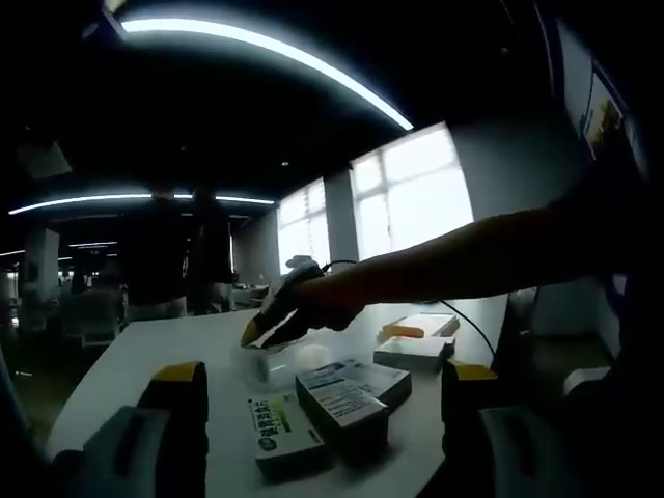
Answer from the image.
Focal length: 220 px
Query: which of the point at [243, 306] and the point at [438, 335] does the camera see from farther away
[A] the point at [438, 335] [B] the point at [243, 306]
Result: B
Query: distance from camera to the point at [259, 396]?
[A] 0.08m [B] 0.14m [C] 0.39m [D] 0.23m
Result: D
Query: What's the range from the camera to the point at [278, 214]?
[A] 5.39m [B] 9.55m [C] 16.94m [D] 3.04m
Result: A
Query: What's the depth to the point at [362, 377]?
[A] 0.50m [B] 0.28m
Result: B
